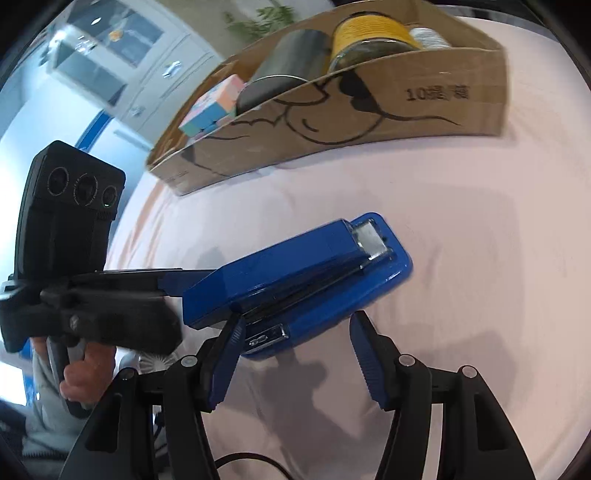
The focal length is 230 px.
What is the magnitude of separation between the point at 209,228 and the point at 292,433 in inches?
8.30

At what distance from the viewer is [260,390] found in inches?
5.51

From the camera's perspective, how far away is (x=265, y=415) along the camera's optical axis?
0.13 metres

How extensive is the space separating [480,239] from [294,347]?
139 millimetres

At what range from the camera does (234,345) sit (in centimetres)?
9.7

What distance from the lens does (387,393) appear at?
0.06m

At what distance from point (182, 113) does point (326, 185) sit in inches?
14.40

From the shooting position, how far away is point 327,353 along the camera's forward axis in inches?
5.09

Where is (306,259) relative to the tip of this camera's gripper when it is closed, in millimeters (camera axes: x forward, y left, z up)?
(-18, -5, 33)

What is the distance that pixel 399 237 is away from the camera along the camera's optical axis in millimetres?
133

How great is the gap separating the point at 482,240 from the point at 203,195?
0.29m

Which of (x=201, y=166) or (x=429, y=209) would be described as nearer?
(x=429, y=209)

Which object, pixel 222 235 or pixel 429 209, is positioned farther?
pixel 222 235

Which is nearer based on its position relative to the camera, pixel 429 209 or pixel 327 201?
pixel 429 209

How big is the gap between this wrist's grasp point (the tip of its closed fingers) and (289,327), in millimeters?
12

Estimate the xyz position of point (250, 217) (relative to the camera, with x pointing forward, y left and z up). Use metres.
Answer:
(0.206, 0.041, 0.033)

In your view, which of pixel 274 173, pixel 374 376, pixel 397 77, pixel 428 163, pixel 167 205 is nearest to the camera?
pixel 374 376

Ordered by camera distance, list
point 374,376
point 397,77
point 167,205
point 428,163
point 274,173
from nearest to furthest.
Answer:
point 374,376 → point 397,77 → point 428,163 → point 274,173 → point 167,205

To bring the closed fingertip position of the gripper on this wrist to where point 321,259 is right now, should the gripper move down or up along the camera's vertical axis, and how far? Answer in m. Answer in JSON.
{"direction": "up", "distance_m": 0.033}

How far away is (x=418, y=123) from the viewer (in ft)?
0.44

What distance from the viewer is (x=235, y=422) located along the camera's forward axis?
138mm

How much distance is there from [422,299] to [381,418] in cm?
7.4

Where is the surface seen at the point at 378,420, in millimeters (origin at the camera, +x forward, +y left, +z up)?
(98, -48, -96)

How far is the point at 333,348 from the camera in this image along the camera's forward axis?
12.9 cm

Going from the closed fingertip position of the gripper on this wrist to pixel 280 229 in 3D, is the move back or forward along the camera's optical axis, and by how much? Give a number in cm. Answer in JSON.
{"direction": "forward", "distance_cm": 5.4}

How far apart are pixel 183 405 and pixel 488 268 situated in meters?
0.16

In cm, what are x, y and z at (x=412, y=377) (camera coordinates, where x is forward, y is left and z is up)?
(6.3, -4.1, -4.4)
